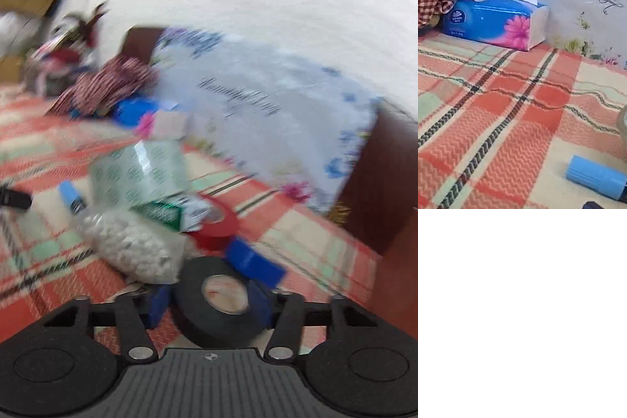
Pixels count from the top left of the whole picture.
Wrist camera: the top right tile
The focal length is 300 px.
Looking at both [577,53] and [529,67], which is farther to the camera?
[577,53]

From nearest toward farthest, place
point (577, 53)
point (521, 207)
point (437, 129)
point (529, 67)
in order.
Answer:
point (521, 207), point (437, 129), point (529, 67), point (577, 53)

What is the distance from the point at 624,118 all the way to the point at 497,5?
251 millimetres

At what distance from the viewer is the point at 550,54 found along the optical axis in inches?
16.11

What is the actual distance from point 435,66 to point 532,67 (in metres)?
0.11

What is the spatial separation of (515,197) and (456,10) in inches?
12.21

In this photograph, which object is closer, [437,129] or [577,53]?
[437,129]

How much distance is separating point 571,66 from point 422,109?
22.0 centimetres

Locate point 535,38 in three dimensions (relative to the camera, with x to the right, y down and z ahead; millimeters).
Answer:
(20, -97, 426)

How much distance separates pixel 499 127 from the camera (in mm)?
227

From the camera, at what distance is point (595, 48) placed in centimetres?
46.3

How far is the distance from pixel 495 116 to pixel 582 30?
0.914 ft

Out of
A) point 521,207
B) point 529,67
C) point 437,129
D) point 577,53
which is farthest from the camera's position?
point 577,53

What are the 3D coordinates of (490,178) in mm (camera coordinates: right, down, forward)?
(-19, 45, 177)

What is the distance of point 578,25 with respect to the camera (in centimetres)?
45.5

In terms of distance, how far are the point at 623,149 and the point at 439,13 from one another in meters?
0.30

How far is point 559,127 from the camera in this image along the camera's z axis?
246 millimetres

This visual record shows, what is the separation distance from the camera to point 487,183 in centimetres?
17.3

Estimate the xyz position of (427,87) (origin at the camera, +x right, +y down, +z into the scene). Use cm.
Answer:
(-8.6, -1.7, 26.1)

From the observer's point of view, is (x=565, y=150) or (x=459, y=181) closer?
(x=459, y=181)

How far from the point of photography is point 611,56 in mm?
460

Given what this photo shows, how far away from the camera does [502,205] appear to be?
16.0 cm

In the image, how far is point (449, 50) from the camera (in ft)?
1.15
